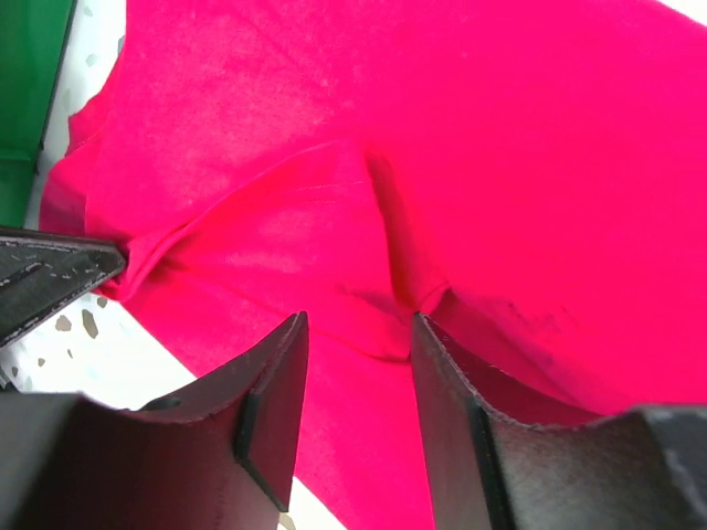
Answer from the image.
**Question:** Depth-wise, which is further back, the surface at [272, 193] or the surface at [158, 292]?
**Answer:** The surface at [158, 292], I'd say.

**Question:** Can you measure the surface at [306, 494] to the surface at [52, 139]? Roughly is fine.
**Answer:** Close to 27 cm.

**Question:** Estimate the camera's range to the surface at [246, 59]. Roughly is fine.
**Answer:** Somewhere near 19 cm.

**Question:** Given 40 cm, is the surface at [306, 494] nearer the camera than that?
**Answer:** yep

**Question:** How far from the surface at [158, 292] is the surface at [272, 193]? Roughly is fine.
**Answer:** Around 10 cm, point to point.

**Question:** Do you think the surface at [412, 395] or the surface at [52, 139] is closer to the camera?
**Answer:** That's the surface at [412, 395].

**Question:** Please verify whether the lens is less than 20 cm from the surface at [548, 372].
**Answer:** yep

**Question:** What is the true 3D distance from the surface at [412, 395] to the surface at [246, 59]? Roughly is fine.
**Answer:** 16 cm

